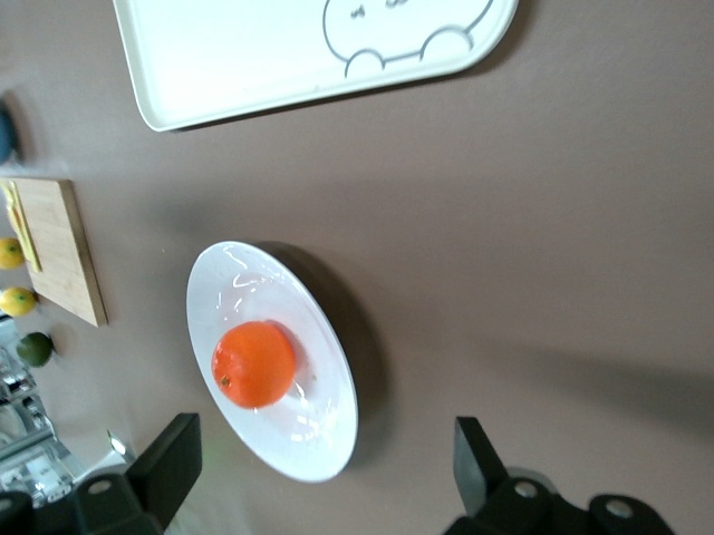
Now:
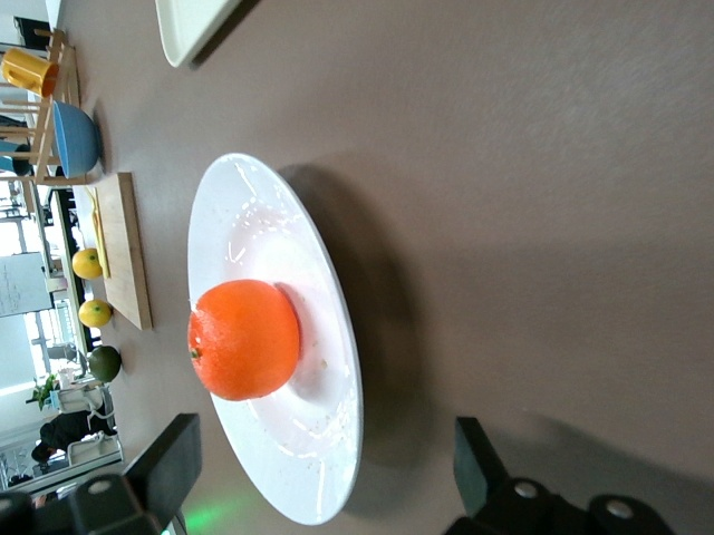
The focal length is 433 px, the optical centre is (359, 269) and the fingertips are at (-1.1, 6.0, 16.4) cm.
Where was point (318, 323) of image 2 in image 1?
[309, 350]
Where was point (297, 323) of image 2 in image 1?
[292, 351]
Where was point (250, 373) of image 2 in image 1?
[265, 391]
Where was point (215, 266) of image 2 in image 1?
[213, 308]
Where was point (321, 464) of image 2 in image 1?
[319, 444]
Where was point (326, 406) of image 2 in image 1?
[319, 406]
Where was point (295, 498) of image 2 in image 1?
[297, 466]
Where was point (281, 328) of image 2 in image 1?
[283, 356]
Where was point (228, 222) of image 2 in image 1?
[224, 281]
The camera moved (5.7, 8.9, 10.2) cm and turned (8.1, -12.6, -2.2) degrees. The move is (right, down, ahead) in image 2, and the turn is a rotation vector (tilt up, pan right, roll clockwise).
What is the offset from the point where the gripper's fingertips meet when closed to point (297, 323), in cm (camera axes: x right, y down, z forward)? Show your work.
In image 1: (292, 351)
Lens distortion: small
Corrected for the turn = (292, 351) rotated by (-8.1, 12.6, 2.2) degrees = (383, 415)
Disparity in y = 415 - 323 = 92 px
Pixels from centre = 415 - 269 = 146 px
Depth = (focal length × move down - pixels from centre × move ahead) / disparity = (433 × 8.9 - 146 × 10.2) / 92 = (3853.7 - 1489.2) / 92 = 2364.5 / 92 = 25.7 cm
Right of the camera = (x - centre x) × depth / focal length = (297 - 359) × 25.7 / 433 = -3.7 cm
Down from the camera = (y - centre y) × depth / focal length = (323 - 269) × 25.7 / 433 = 3.2 cm
From the fingertips = (right, down, depth) - fingertips = (-3.7, 3.2, 25.7) - (-1.1, 6.0, 16.4) = (-2.6, -2.8, 9.3) cm
Between the fingers? no
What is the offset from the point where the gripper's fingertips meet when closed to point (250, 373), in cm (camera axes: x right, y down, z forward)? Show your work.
In image 1: (265, 391)
Lens distortion: small
Corrected for the turn = (265, 391) rotated by (-8.1, 12.6, 2.2) degrees = (354, 454)
Disparity in x = 354 - 250 = 104 px
Pixels from centre = 354 - 359 = -5 px
Depth = (focal length × move right - pixels from centre × move ahead) / disparity = (433 × 5.7 - (-5) × 10.2) / 104 = (2468.1 - (-51)) / 104 = 2519.1 / 104 = 24.2 cm
Right of the camera = (x - centre x) × depth / focal length = (250 - 359) × 24.2 / 433 = -6.1 cm
Down from the camera = (y - centre y) × depth / focal length = (373 - 269) × 24.2 / 433 = 5.8 cm
From the fingertips = (right, down, depth) - fingertips = (-6.1, 5.8, 24.2) - (-1.1, 6.0, 16.4) = (-5.0, -0.2, 7.8) cm
Between the fingers? no
